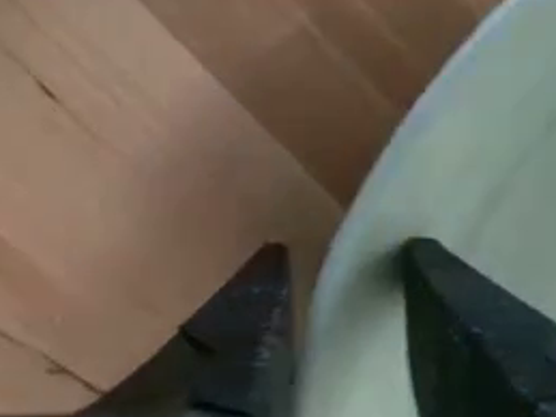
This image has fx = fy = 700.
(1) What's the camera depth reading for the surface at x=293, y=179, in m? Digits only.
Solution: 0.116
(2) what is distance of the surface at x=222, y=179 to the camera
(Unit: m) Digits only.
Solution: 0.115
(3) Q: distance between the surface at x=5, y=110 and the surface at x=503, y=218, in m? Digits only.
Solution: 0.080
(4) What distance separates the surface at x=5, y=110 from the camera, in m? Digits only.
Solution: 0.107
